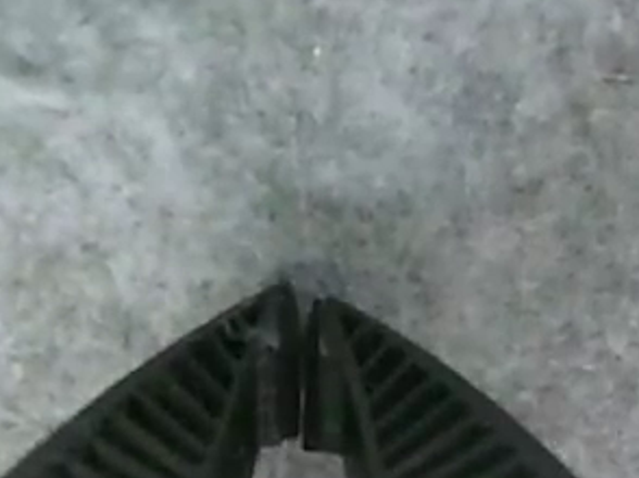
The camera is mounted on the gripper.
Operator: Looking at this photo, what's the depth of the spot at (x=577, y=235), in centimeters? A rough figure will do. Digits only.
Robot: 12
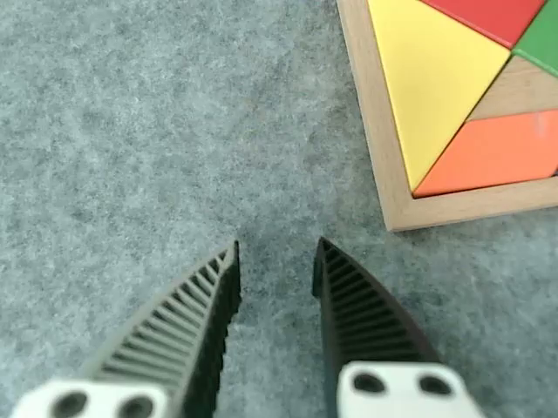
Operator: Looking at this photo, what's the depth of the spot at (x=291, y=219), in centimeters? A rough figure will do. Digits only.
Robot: 16
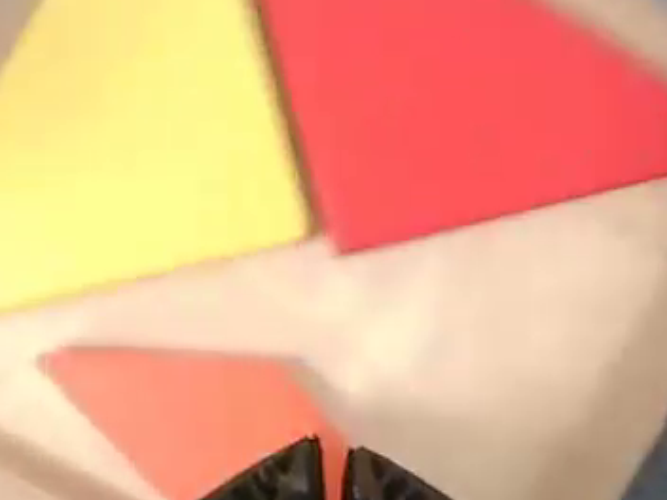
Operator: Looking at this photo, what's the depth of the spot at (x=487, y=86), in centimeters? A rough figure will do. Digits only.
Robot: 13
